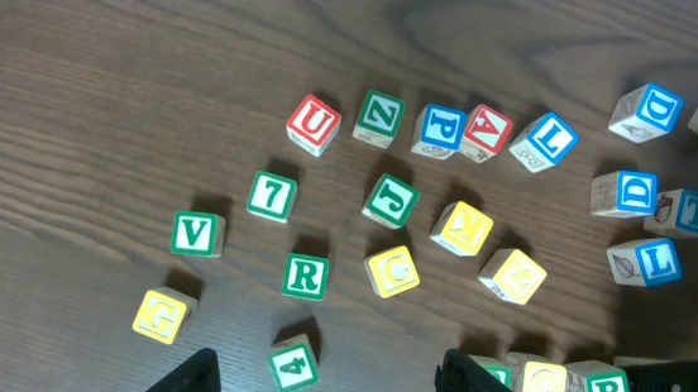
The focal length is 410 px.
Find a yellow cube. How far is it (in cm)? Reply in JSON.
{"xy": [391, 267], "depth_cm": 29.2}
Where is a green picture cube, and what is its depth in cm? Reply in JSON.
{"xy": [393, 196], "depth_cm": 29.6}
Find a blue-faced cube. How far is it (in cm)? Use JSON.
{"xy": [649, 106], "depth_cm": 30.7}
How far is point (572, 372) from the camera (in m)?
0.307
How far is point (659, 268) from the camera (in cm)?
29.7
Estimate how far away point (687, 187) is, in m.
0.335
